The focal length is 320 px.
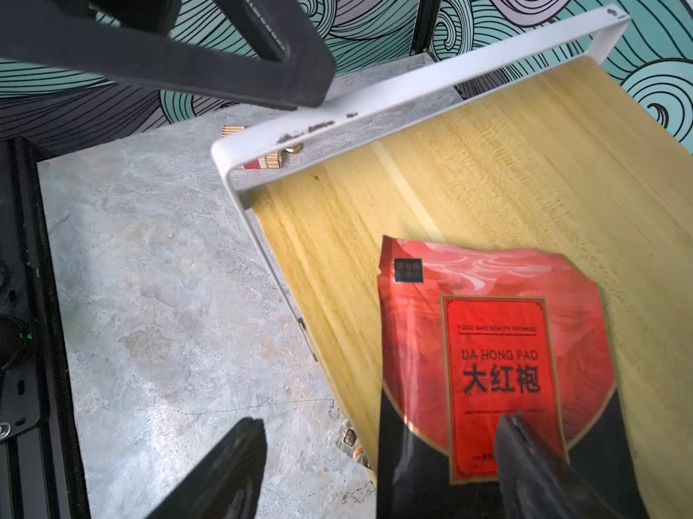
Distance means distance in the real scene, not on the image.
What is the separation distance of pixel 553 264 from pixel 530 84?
9.9 cm

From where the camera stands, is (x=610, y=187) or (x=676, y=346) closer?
(x=676, y=346)

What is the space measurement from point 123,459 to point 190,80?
17.39 inches

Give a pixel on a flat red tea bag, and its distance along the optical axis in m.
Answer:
[497, 345], 0.094 m

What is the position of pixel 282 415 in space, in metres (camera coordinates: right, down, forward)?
(-0.074, 0.175, 0.404)

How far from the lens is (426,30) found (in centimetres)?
64.5

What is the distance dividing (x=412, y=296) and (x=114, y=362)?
45.5cm

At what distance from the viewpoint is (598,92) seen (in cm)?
15.6

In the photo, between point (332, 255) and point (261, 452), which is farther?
point (332, 255)

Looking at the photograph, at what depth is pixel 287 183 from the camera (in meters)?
0.129

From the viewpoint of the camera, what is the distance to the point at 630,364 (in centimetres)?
10.7

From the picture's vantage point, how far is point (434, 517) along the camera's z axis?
83 millimetres

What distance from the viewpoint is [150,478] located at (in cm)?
38.2

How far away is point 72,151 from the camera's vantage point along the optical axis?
22.49 inches

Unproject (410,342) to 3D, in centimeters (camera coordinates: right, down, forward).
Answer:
(1.9, 2.3, 9.5)

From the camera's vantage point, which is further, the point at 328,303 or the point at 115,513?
the point at 115,513

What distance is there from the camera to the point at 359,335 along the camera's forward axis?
109 millimetres

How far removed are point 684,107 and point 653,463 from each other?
435 mm
